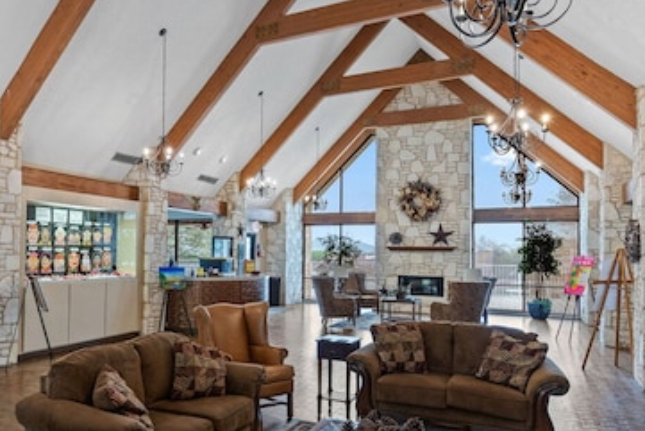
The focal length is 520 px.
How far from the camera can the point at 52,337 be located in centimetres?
713

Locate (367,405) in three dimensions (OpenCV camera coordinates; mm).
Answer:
(355, 1645, 4622)

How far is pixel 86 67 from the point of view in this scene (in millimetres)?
6655

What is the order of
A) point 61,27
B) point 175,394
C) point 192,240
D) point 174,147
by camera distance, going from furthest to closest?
point 192,240 → point 174,147 → point 61,27 → point 175,394

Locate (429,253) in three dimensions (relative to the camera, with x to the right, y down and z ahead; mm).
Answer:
(2544, 940, 13562)

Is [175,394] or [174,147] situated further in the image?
[174,147]

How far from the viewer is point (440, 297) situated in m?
13.4

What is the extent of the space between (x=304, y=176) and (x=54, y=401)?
11497 millimetres

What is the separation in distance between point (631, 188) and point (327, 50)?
5.62 meters

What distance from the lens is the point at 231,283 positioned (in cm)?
970

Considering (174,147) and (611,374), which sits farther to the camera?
(174,147)

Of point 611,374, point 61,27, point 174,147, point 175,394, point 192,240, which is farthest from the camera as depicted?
point 192,240

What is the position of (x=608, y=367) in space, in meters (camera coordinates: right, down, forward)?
(3.80, 2.07, 7.77)

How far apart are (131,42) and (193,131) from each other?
100 inches

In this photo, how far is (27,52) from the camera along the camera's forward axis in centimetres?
596

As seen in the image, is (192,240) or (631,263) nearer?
(631,263)

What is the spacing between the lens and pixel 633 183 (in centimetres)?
765

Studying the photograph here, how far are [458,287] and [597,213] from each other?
12.0 ft

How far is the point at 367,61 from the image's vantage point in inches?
474

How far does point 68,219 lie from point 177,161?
2357mm

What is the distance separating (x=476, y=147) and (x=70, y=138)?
9713 millimetres

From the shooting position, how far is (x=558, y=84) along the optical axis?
312 inches

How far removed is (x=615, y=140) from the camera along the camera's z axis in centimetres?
858
